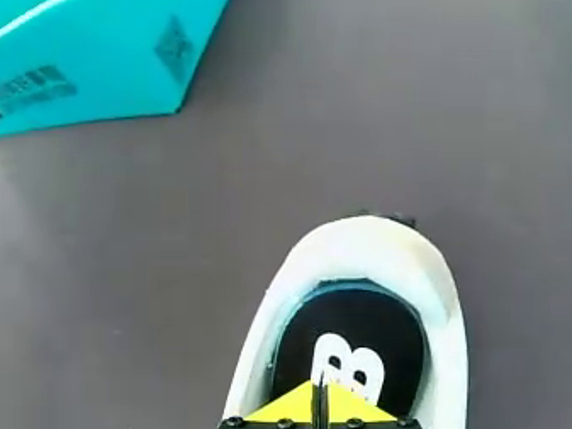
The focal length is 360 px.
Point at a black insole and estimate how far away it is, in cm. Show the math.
Location: (377, 323)
Edges: (282, 335), (424, 357)
Span in the image = sqrt((424 - 282)^2 + (357 - 335)^2) = 144 px
Actual span: about 5.0 cm
Depth = focal length * actual span / span in the image = 360 * 5.0 / 144 = 12.5 cm
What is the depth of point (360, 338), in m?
0.12
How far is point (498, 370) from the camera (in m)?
0.19
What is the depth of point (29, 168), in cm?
27.8
